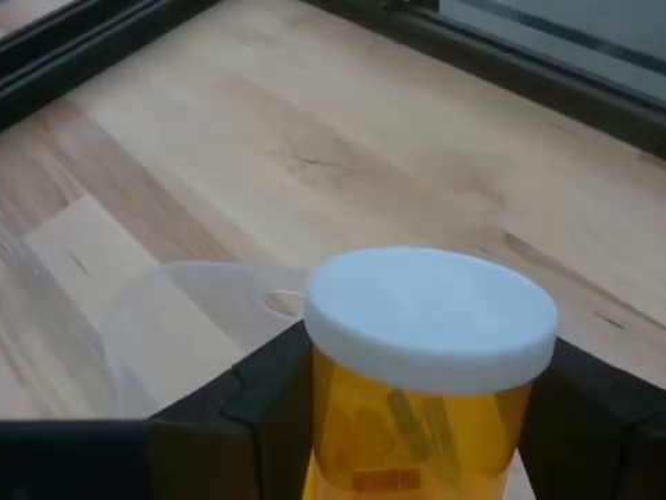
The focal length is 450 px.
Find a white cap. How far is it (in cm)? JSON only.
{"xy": [425, 317], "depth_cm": 7.7}
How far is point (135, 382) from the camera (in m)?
0.206
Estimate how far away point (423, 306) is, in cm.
8.1
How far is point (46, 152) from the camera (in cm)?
29.5
